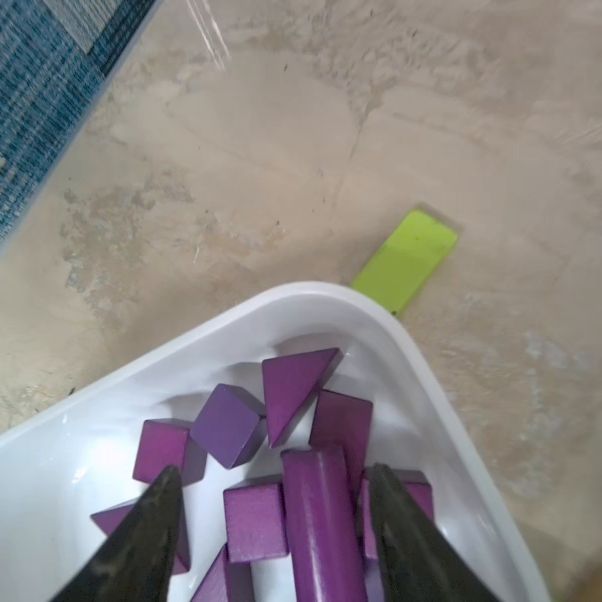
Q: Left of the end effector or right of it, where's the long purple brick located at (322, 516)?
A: Right.
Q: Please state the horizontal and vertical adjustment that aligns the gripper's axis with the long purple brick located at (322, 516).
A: 20 mm to the right, 61 mm down.
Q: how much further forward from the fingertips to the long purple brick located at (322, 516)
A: 33 mm.
